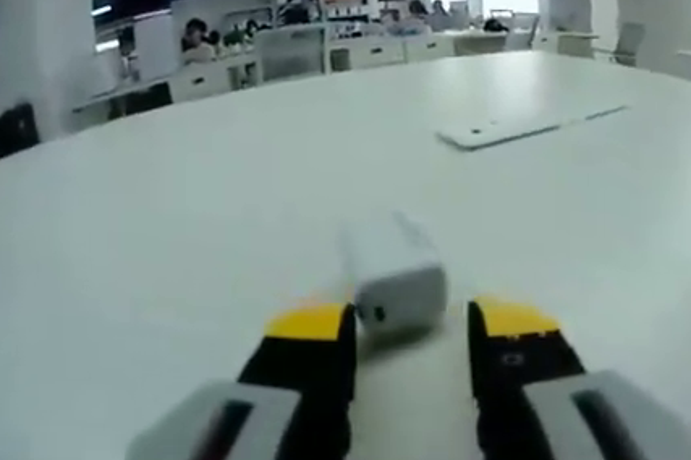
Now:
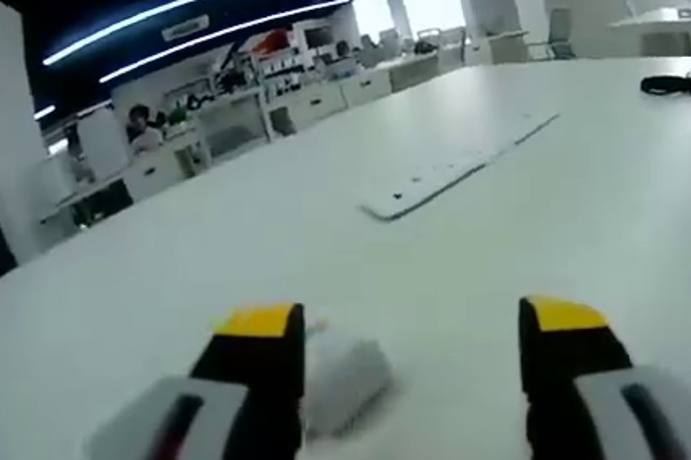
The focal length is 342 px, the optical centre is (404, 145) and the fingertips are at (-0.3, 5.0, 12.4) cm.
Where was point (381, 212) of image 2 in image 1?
[459, 141]
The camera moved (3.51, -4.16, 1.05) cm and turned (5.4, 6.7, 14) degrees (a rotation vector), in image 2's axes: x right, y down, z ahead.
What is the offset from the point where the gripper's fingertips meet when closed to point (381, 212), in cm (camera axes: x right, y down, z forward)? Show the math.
Match in image 1: (459, 141)
Lens distortion: small
Without the rotation = (459, 141) rotated by (-5.4, -6.7, -14) degrees = (420, 165)
Shift in y = 165 - 212 = -47 px
Pixels from centre = 165 - 145 = 20 px
Depth = (focal length · move down - pixels from centre · move ahead) / shift = (342 · (-4.16) - 20 · 1.05) / (-47) = (-1422.72 - 21) / (-47) = -1443.72 / (-47) = 30.7 cm
Right of the camera = (x - centre x) · depth / focal length = (381 - 404) · 30.7 / 342 = -2.1 cm
Down from the camera = (y - centre y) · depth / focal length = (212 - 145) · 30.7 / 342 = 6.0 cm
Offset = (right, down, depth) - fingertips = (-2.1, 6.0, 30.7) - (-0.3, 5.0, 12.4) = (-1.8, 1.0, 18.3) cm
Would the fingertips close on that exact spot? no
